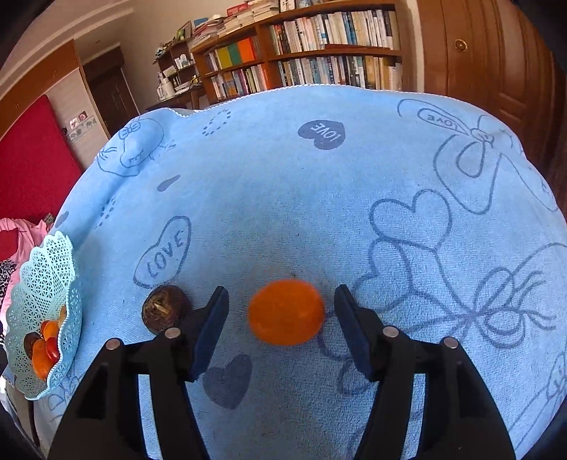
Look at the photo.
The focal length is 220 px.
the orange fruit seen at column 286, row 312 - width ... 4.0 centimetres.
viewer distance to the orange fruit seen at column 286, row 312 ... 10.3 centimetres.
